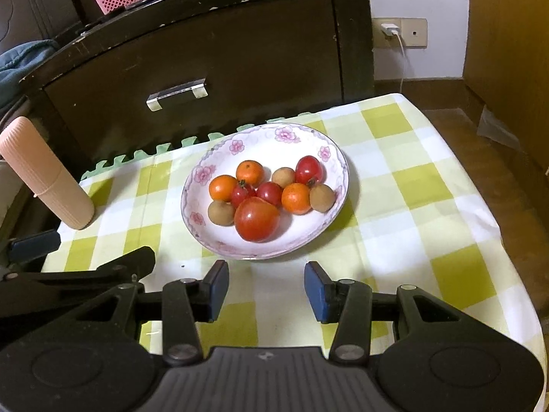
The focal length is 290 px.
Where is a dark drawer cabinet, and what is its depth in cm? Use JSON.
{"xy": [195, 47], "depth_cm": 31.9}
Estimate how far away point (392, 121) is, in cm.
33.9
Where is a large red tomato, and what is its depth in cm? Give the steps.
Location: (256, 219)
Edges: (236, 210), (275, 231)
Apparent size = sqrt((275 - 236)^2 + (231 - 210)^2) = 44 px
Actual size ≈ 4.2 cm
Depth = focal length * actual size / apparent size = 290 * 4.2 / 44 = 27.7 cm
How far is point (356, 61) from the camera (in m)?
0.331
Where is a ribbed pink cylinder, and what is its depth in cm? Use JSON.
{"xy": [46, 173], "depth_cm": 28.2}
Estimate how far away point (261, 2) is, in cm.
27.5
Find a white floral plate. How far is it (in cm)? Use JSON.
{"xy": [332, 150], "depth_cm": 29.9}
